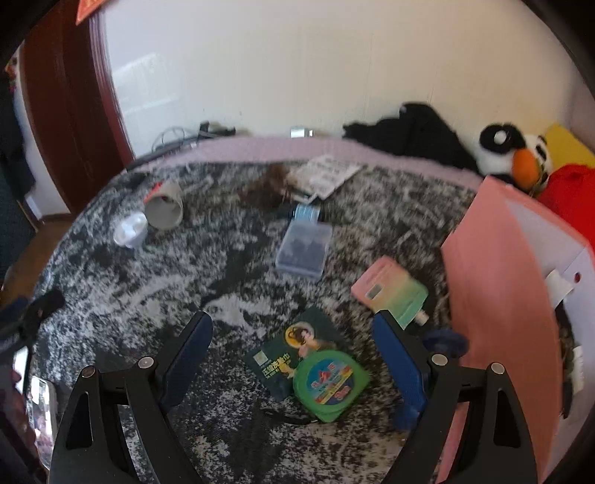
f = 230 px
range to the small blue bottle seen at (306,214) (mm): 293
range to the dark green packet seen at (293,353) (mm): 190
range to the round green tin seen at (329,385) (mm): 159
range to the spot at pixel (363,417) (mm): 153
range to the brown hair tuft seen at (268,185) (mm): 331
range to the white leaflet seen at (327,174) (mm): 360
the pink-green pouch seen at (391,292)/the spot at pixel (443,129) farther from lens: spot at pixel (443,129)
